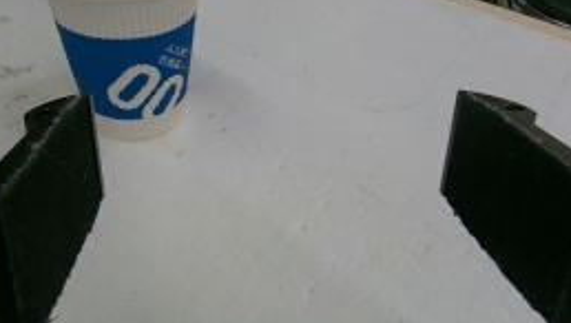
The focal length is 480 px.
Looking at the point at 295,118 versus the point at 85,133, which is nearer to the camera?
the point at 85,133

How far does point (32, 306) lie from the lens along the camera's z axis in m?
0.076

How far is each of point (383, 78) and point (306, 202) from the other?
5.24 inches

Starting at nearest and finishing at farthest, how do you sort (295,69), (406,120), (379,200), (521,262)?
(521,262), (379,200), (406,120), (295,69)

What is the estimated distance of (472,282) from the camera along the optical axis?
22.5cm

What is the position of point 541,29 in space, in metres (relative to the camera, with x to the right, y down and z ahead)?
(0.212, -0.110, 0.421)

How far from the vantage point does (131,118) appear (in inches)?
9.81

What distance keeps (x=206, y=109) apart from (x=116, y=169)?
0.232ft

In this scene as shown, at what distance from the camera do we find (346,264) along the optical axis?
0.222m

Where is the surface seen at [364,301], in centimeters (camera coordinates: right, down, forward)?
(3.2, 5.9, 20.9)

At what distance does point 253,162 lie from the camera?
26.3 cm

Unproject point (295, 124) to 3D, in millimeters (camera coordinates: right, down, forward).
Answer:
(5, -22, 291)

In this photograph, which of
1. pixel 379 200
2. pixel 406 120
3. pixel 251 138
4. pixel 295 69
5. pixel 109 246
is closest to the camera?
pixel 109 246

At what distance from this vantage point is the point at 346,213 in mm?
244

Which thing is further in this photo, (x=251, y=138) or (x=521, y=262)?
(x=251, y=138)

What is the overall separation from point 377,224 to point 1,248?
0.637 feet

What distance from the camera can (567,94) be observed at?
13.87 inches

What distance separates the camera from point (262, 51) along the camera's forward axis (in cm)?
34.7

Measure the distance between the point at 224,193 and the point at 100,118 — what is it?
80 millimetres

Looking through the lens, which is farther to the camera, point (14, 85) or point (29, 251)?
point (14, 85)

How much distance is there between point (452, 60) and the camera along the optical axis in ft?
1.204

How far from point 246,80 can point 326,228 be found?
127mm

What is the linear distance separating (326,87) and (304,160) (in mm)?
75
